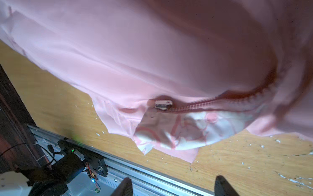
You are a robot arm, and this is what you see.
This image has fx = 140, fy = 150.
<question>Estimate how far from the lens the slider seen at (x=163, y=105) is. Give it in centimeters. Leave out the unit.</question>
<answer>13.2</answer>
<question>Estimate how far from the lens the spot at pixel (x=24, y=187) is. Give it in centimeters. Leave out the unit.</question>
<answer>30.4</answer>
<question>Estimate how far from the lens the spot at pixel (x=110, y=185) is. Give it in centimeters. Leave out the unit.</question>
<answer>42.7</answer>
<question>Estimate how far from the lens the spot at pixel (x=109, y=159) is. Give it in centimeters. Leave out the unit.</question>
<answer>36.8</answer>
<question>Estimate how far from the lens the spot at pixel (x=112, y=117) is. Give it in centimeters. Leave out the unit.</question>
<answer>22.2</answer>
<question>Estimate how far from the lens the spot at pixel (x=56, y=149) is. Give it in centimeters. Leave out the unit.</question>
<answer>53.5</answer>
